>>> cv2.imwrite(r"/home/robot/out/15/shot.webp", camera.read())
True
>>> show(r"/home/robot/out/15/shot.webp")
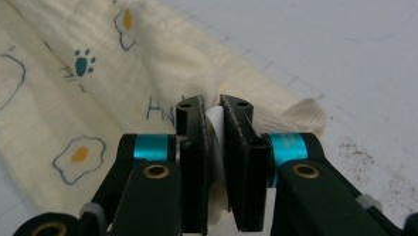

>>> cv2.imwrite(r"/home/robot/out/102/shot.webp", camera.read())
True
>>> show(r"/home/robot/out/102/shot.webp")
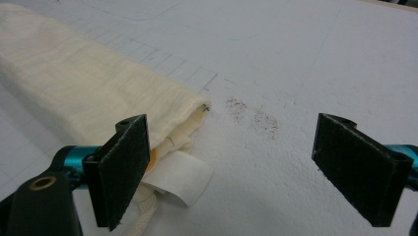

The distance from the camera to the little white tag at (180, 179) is 13.8 cm.
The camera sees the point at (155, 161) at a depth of 14.0 cm.
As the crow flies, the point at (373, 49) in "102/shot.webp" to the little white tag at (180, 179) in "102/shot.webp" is 25.0 cm.
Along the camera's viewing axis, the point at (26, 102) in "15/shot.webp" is 17.9 cm out.
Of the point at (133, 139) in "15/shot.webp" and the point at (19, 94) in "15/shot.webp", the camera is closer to the point at (133, 139) in "15/shot.webp".
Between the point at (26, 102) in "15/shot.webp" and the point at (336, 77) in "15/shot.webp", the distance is 19.6 cm.
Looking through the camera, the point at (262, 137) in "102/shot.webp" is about 16.2 cm away.
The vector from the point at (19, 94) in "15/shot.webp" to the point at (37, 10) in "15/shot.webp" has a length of 6.3 cm.
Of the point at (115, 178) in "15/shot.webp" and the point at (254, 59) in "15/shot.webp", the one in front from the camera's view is the point at (115, 178) in "15/shot.webp".
